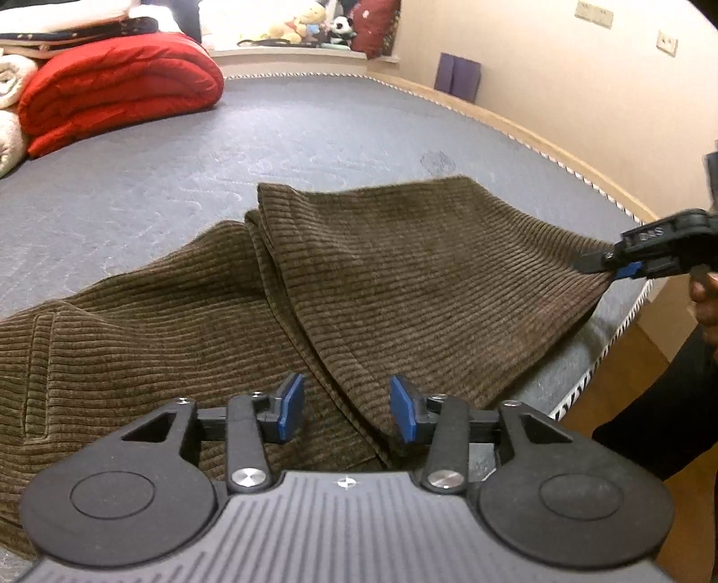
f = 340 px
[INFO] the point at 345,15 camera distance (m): 1.352
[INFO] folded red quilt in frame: yes
